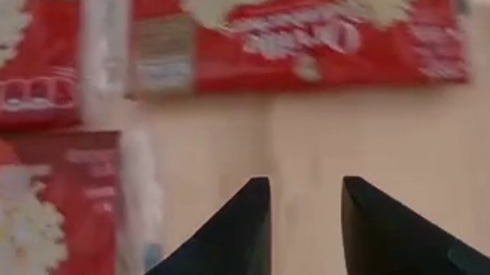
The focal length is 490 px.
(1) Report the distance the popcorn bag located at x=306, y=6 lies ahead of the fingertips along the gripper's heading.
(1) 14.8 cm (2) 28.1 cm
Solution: (1) 14.8 cm
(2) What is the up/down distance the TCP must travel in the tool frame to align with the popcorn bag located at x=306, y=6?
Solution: up: 1.8 cm
